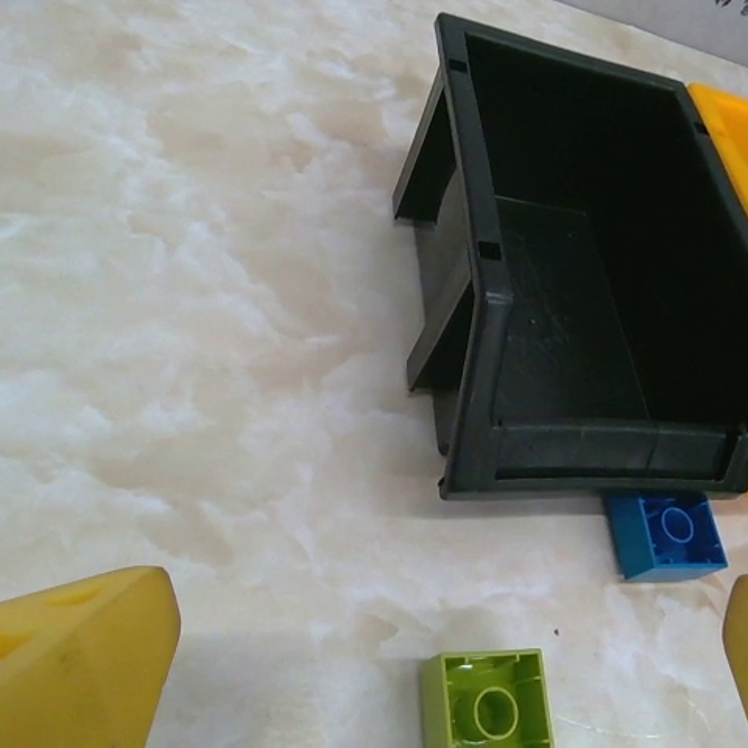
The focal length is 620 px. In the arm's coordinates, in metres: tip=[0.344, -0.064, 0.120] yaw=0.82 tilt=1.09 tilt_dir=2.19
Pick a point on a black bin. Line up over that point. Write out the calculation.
Black bin: at (606, 346)
Going straight down, the gripper lands at: (320, 692)
Gap right in the picture ≈ 0.113 m
Gap up in the picture ≈ 0.149 m
Picture right, in the arm's axes = (cos(yaw), sin(yaw)) = (cos(0.82), sin(0.82)) = (0.682, 0.731)
Picture up, in the arm's axes = (-sin(yaw), cos(yaw)) = (-0.731, 0.682)
Move = gap right × picture right + gap up × picture up = 0.113 × (0.682, 0.731) + 0.149 × (-0.731, 0.682) = (-0.032, 0.184) m
New position = tip + move = (0.344, -0.064) + (-0.032, 0.184) = (0.312, 0.120) m
Length of the move = √((-0.032)² + 0.184²) = 0.187 m
Lined up to begin with (within 0.02 m)? 0.187 ≥ 0.02, so no
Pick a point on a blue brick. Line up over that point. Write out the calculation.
Blue brick: at (666, 538)
Going straight down, the gripper lands at: (320, 692)
Gap right in the picture ≈ 0.114 m
Gap up in the picture ≈ 0.053 m
Picture right, in the arm's axes = (cos(yaw), sin(yaw)) = (cos(0.82), sin(0.82)) = (0.682, 0.731)
Picture up, in the arm's axes = (-sin(yaw), cos(yaw)) = (-0.731, 0.682)
Move = gap right × picture right + gap up × picture up = 0.114 × (0.682, 0.731) + 0.053 × (-0.731, 0.682) = (0.039, 0.119) m
New position = tip + move = (0.344, -0.064) + (0.039, 0.119) = (0.383, 0.055) m
Length of the move = √(0.039² + 0.119²) = 0.125 m
Lined up to begin with (within 0.02 m)? 0.125 ≥ 0.02, so no
